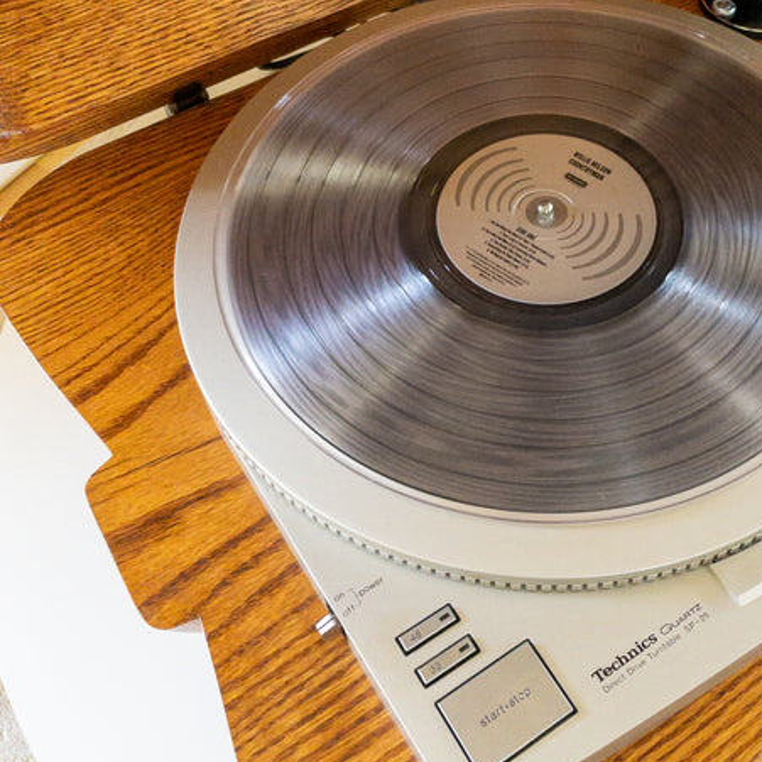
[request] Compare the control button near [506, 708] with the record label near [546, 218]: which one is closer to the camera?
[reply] The control button
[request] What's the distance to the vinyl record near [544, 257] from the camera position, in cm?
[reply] Approximately 80.0 centimeters
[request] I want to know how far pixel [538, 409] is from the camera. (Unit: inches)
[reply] Approximately 29.4 inches
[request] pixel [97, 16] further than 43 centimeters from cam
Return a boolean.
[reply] True
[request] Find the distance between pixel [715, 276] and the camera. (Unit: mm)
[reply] Approximately 789 millimeters
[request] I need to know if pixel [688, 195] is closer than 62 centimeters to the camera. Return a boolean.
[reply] False
